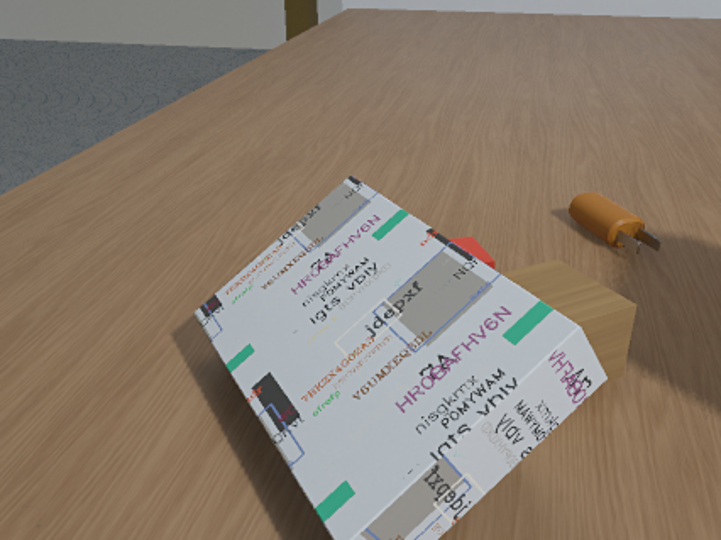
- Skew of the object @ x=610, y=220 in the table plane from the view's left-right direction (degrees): 74
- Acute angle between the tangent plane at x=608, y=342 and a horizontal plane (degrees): 90
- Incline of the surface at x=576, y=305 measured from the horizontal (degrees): 0
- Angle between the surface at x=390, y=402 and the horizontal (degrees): 33
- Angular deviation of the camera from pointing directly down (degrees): 64
